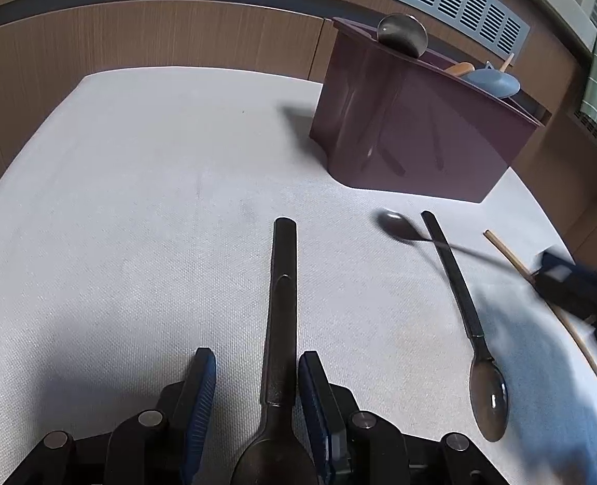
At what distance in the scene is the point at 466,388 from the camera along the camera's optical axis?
5.61 inches

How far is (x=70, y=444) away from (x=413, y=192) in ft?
0.853

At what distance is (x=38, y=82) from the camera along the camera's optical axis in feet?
0.861

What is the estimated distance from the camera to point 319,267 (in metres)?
0.168

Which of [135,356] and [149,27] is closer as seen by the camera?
[135,356]

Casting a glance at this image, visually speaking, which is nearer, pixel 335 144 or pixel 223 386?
pixel 223 386

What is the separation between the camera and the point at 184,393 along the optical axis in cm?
8.6

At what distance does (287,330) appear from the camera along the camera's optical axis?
13.5 cm

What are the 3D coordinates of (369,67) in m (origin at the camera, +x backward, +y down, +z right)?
(-0.168, -0.105, 0.045)

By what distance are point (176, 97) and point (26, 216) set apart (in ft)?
0.580

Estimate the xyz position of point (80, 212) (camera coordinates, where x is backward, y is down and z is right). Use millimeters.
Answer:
(-149, -20, -121)

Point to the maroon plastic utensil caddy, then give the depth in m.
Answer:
(419, 130), 0.195 m

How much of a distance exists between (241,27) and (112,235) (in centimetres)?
28.5

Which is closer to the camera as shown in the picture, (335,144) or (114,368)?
(114,368)

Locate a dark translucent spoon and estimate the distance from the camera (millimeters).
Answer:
(277,381), 117 millimeters

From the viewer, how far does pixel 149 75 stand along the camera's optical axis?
283 millimetres

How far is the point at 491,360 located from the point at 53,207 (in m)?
0.274

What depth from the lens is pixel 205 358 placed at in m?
0.108

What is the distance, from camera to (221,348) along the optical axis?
0.124m
